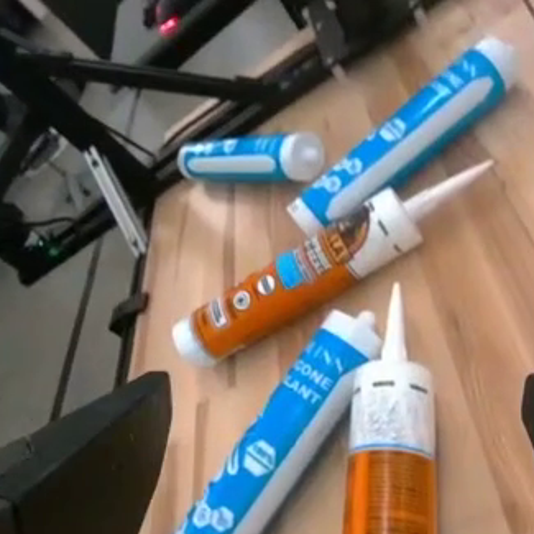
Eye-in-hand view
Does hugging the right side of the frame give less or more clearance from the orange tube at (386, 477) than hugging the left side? less
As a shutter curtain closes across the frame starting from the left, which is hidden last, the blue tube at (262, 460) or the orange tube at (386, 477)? the orange tube
